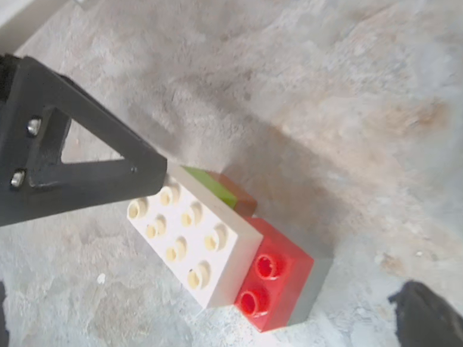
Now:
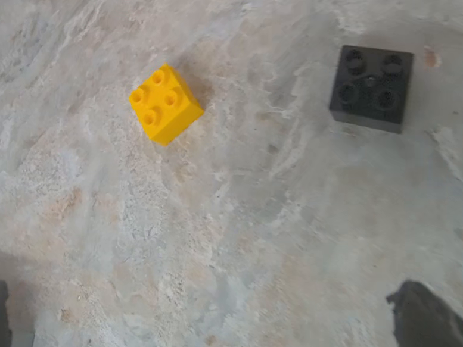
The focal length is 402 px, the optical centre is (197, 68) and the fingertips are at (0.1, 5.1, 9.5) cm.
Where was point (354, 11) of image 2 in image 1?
out of view
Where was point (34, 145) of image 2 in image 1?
[366, 20]
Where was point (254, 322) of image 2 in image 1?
out of view
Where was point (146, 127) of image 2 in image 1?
out of view
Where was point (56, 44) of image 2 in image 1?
out of view
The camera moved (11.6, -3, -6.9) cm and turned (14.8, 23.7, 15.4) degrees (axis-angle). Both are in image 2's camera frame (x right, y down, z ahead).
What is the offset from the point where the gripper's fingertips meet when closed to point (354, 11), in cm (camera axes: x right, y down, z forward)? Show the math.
In image 1: out of view, so can't triangulate
Depth by eye ≈ 22.4 cm
Right of the camera ≈ 8.8 cm
Down from the camera ≈ -3.0 cm
From the fingertips = (right, down, depth) - fingertips = (8.8, -3.0, 22.4) - (0.1, 5.1, 9.5) = (8.7, -8.1, 12.9) cm
Between the fingers? no
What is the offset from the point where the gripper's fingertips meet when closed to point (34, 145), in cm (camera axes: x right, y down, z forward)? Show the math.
In image 1: (366, 20)
Lens distortion: small
With the camera's turn undone = (366, 20) rotated by (-14.8, -23.7, -15.4) degrees = (188, 106)
Parallax in x = 188 - 34 = 154 px
Pixels from centre = 188 - 197 = -9 px
Depth = (focal length · move right - pixels from centre · move ahead) / parallax = (402 · 11.6 - (-9) · (-6.9)) / 154 = (4663.2 - 62.1) / 154 = 4601.1 / 154 = 29.9 cm
Right of the camera ≈ -12.1 cm
Down from the camera ≈ 5.3 cm
From the fingertips = (right, down, depth) - fingertips = (-12.1, 5.3, 29.9) - (0.1, 5.1, 9.5) = (-12.2, 0.2, 20.4) cm
Between the fingers? no
